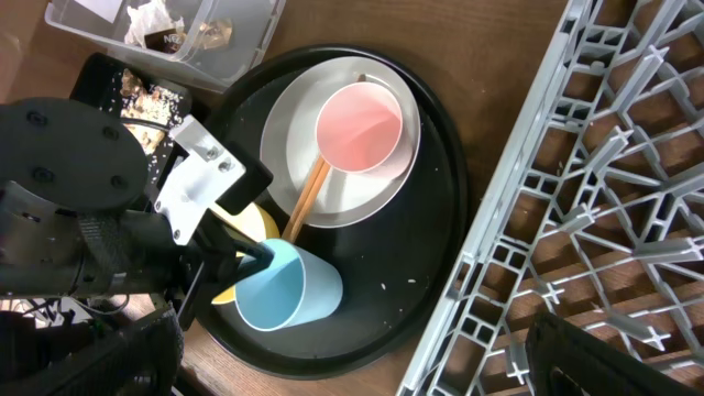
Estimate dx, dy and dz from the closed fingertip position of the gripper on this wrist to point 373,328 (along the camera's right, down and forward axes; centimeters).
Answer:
(2.4, 9.3, 25.3)

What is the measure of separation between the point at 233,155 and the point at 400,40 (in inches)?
10.05

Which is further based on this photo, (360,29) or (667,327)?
(360,29)

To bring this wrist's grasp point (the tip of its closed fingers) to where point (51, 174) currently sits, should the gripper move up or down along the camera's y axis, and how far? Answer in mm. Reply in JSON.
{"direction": "up", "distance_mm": 44}

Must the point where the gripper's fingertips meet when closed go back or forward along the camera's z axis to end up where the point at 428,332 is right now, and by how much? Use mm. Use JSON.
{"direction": "forward", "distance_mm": 138}

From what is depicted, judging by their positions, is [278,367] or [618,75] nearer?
[618,75]

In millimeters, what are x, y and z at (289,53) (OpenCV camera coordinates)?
(-71, -173, 427)

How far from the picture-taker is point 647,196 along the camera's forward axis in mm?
267

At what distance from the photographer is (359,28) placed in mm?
422

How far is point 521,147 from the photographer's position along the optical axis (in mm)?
238

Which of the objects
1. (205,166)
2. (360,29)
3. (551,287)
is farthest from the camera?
(360,29)

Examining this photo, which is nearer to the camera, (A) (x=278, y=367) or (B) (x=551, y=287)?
(B) (x=551, y=287)

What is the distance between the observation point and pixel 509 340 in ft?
0.958

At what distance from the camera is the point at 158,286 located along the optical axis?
23.9 cm

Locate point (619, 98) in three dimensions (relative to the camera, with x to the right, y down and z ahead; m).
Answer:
(0.208, -0.076, 0.271)

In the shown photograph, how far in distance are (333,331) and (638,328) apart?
0.251 m

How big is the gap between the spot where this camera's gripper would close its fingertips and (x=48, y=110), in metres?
0.161

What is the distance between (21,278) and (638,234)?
15.48 inches

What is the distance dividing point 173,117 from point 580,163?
0.508m

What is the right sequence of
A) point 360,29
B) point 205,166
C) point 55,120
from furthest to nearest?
point 360,29
point 205,166
point 55,120

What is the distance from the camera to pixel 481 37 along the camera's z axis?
0.361 metres

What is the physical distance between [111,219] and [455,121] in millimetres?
301

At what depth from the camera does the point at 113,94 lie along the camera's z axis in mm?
570

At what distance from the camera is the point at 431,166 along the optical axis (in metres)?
0.353

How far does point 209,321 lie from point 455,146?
1.099 feet

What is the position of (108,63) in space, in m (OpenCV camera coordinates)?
(-0.382, -0.212, 0.561)

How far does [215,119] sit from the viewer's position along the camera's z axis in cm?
46.6
